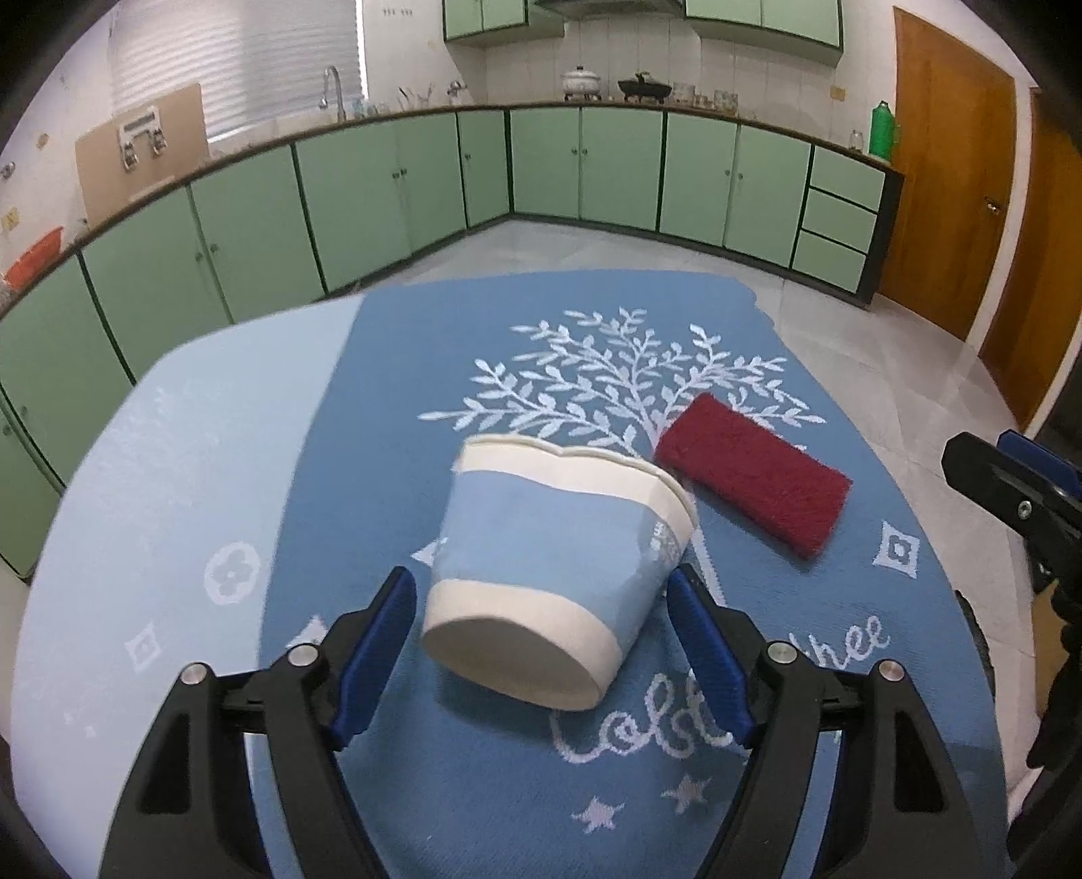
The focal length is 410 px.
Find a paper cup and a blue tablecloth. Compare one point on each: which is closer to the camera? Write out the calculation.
Paper cup: pixel (562, 568), depth ~ 9.9 cm
Blue tablecloth: pixel (433, 352), depth ~ 24.2 cm
Comparison: 9.9 < 24.2
Closer: paper cup
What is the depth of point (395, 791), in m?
0.089
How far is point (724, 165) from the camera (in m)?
1.461
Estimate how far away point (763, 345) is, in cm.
24.2
